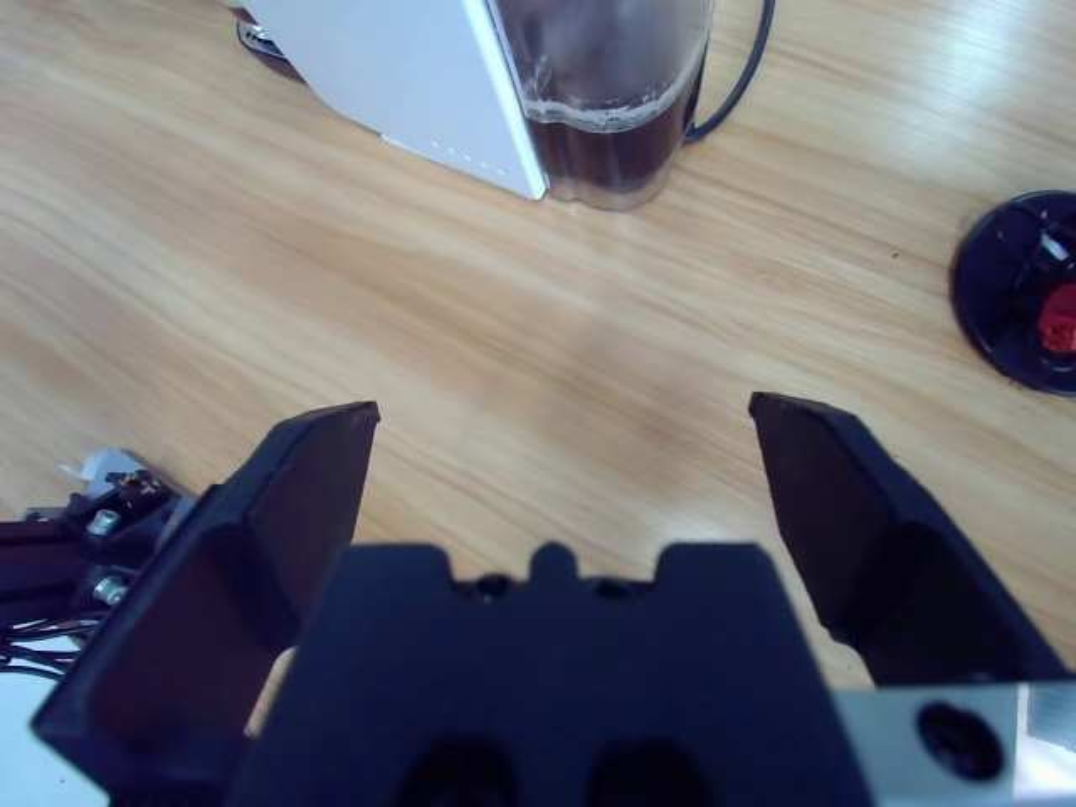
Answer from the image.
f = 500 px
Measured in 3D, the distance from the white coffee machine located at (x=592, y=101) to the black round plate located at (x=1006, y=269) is 22.7 cm.
